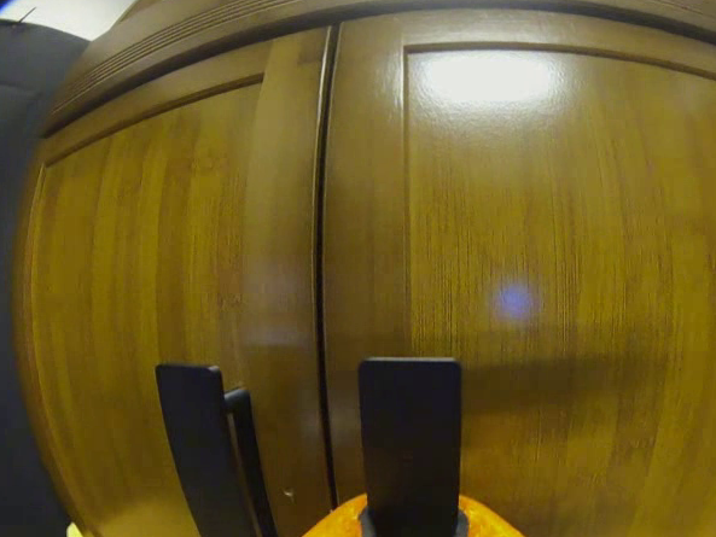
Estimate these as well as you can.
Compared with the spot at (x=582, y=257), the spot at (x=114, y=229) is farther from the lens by 4.9 cm.
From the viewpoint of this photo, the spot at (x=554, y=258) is 13.6 cm away.
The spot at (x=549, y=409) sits 13.1 cm from the camera.
